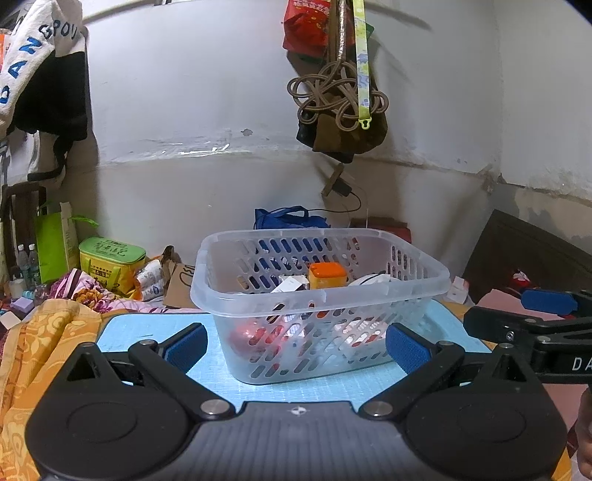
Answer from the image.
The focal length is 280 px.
What's the distance to the spot at (256, 226) from the camera position (cm)?
99.0 cm
Please compare the spot at (133, 332) and the spot at (441, 328) and say which is nearer to the camera.
the spot at (133, 332)
So how far away from us is the spot at (225, 389) in this picture (cm)?
27.9 cm
In this picture, how far from the camera is the spot at (374, 254) (cm)?
43.7 cm
the camera and the spot at (499, 219) more than 60 cm apart? (yes/no)
yes
Can you estimate how far the spot at (374, 254) is from the spot at (256, 226) (cm)?
62.7 cm
What's the z-distance of the spot at (473, 151) from the camera (cm)?
100.9 cm
